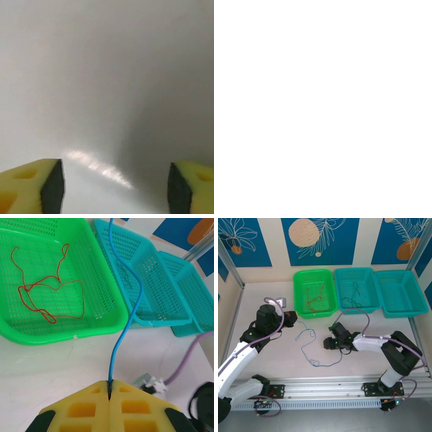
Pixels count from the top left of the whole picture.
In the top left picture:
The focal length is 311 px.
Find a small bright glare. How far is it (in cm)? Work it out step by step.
Position in the image: (98, 168)
Opposite edges: (67, 151), (130, 182)
Apparent size = sqrt((130 - 67)**2 + (182 - 151)**2) = 70 px
True size ~ 2.8 cm
Distance from the camera = focal length * true size / apparent size = 311 * 2.8 / 70 = 12.4 cm
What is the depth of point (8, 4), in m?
0.133
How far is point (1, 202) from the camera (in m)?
0.072
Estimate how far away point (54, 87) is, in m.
0.124
